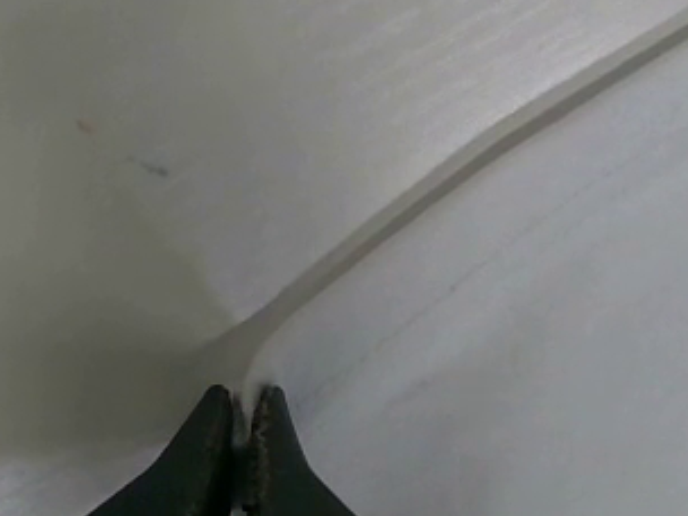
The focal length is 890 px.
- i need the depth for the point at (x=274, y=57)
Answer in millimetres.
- 133 millimetres.
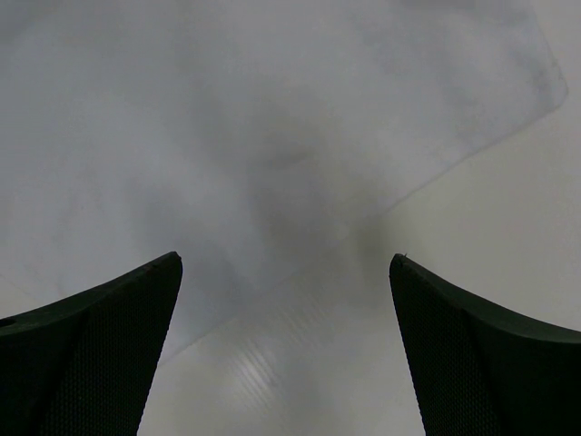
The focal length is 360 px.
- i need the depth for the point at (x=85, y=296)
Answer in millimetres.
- 96 millimetres.
